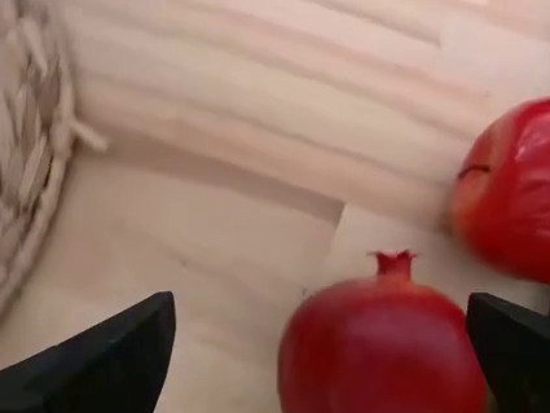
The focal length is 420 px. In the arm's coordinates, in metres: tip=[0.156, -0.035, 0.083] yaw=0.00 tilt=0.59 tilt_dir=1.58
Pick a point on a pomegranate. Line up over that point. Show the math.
Pomegranate: at (382, 363)
Going straight down, the gripper lands at: (316, 314)
Error right in the image: about 0.021 m
Error up in the image: about -0.016 m
Image right, in the arm's axes = (cos(yaw), sin(yaw)) = (cos(0.00), sin(0.00)) = (1.000, 0.000)
Image up, in the arm's axes = (-sin(yaw), cos(yaw)) = (0.000, 1.000)
Move = error right * image right + error up * image up = 0.021 * (1.000, 0.000) + (-0.016) * (0.000, 1.000) = (0.021, -0.016) m
Target = tip + move = (0.156, -0.035) + (0.021, -0.016) = (0.177, -0.051) m
Length of the move = sqrt(0.021^2 + (-0.016)^2) = 0.026 m
Lined up before moving (within 0.02 m)? 0.026 >= 0.02, so no
